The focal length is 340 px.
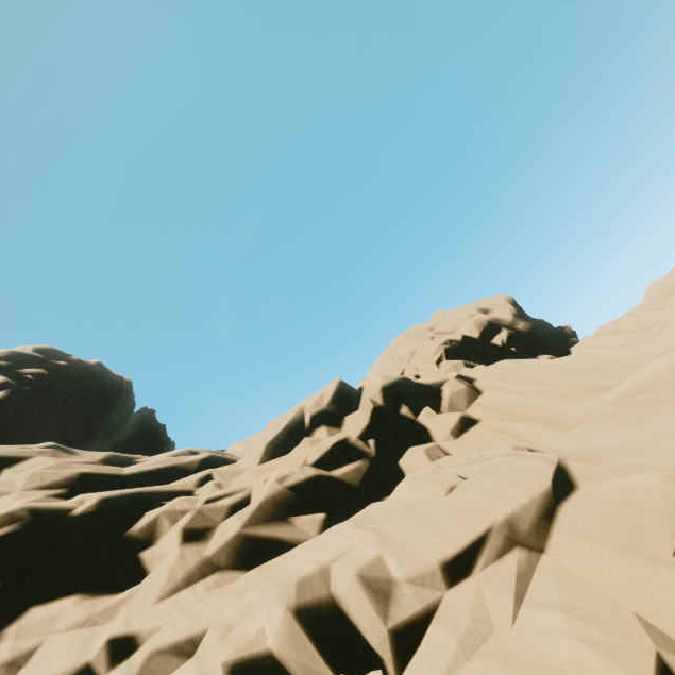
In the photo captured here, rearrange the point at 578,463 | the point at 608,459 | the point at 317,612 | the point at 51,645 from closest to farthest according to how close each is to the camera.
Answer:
the point at 317,612
the point at 608,459
the point at 578,463
the point at 51,645

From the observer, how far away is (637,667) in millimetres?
3350

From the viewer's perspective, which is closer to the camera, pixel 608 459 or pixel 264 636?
pixel 264 636

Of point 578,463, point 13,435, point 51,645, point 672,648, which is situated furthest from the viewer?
point 13,435

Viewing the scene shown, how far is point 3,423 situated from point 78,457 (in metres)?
22.2

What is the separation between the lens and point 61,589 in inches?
330

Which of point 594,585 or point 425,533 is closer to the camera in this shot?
point 594,585

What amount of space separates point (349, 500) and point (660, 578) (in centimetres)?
735

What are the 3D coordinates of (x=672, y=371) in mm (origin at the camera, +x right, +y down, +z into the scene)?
(8136, 853, 8234)

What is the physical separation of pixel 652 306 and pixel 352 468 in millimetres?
19491

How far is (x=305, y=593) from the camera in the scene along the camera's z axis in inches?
219

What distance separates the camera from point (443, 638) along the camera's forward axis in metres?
4.82

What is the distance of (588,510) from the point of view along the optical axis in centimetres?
545

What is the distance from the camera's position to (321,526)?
361 inches

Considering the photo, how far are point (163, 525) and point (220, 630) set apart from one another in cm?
425

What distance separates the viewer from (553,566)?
201 inches

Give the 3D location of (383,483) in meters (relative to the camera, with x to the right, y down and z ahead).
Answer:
(1.50, 4.79, 11.08)

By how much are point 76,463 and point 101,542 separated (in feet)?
14.6

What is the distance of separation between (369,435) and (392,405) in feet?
4.97

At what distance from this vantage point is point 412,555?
5.66 metres

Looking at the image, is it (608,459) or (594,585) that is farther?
(608,459)

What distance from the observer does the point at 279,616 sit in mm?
5391

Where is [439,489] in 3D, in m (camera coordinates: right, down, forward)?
(2.15, 3.22, 7.14)
